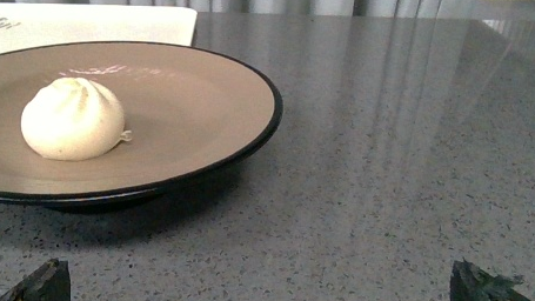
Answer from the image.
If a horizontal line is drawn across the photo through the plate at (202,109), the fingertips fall below it.
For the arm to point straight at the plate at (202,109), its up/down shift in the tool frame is 53 millimeters down.
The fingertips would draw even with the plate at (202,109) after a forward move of 215 millimeters.
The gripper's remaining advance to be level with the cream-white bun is 153 millimeters.
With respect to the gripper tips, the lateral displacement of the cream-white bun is 82 millimeters left.
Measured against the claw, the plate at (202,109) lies left.
